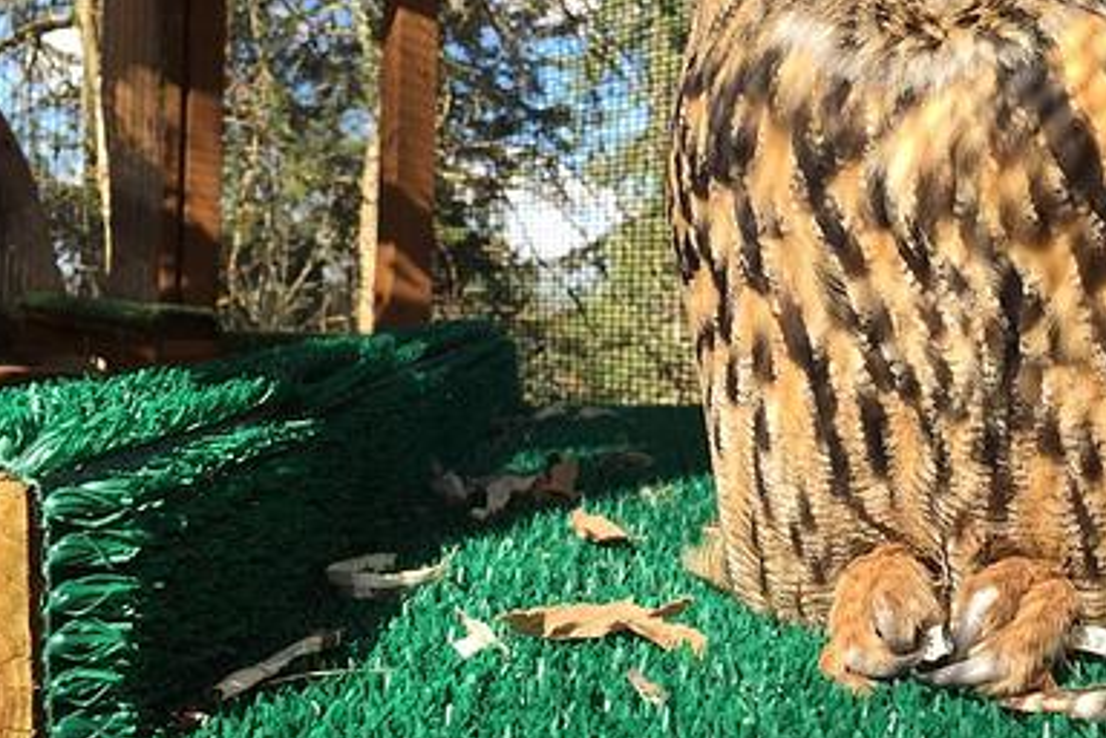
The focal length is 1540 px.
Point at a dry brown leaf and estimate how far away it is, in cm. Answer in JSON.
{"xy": [609, 624], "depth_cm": 81.2}
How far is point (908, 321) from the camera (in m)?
0.757
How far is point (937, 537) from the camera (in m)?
0.789
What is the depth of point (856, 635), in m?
0.758
